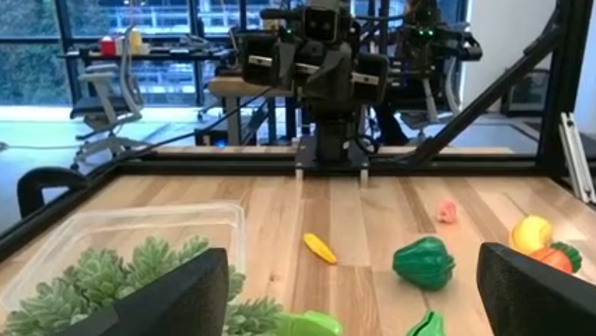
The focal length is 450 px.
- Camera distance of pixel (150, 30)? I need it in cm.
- I'd say 447.8 cm.
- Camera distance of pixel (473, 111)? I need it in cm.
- I'd say 71.8 cm.
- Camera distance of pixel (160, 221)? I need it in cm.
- I'd say 59.2 cm.
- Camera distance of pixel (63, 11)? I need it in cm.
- I'd say 438.9 cm.
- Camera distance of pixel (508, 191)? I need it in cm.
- I'd say 68.3 cm.
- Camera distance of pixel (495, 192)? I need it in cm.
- I'd say 67.8 cm.
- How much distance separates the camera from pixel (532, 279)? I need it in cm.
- The depth is 8.2 cm.
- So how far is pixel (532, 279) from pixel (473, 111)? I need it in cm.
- Just about 68.8 cm.
